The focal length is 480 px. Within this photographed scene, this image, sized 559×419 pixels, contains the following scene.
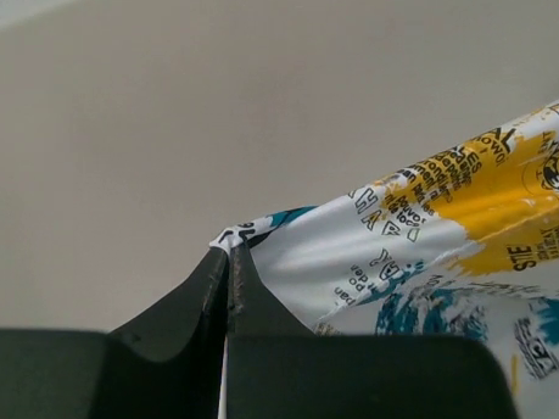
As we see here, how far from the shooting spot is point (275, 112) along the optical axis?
0.58m

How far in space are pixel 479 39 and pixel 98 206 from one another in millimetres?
581

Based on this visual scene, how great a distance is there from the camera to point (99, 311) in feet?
2.00

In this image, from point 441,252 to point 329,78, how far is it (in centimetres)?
46.3

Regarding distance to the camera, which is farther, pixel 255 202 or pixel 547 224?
pixel 255 202

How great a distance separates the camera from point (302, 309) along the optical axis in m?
0.16

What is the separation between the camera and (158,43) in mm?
467

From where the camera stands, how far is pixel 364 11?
57.4 cm

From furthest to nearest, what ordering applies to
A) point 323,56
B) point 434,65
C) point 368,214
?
1. point 434,65
2. point 323,56
3. point 368,214

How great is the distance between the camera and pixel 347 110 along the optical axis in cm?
64.3

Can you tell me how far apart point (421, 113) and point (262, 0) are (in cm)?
33.1

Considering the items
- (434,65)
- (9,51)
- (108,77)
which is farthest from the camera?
(434,65)

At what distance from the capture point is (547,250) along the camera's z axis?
19.6 centimetres

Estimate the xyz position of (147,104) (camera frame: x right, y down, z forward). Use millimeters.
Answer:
(-139, -111, 493)

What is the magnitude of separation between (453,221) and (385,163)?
1.905ft

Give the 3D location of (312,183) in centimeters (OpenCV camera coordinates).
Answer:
(4.6, -3.7, 68.2)

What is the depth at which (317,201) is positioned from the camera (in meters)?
0.71

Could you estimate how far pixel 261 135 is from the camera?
0.59m

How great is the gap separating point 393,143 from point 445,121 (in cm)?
10.3

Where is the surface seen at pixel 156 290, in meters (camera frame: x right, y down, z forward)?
(-0.166, 0.109, 0.639)

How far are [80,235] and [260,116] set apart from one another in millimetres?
252

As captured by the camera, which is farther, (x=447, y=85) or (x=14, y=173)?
(x=447, y=85)
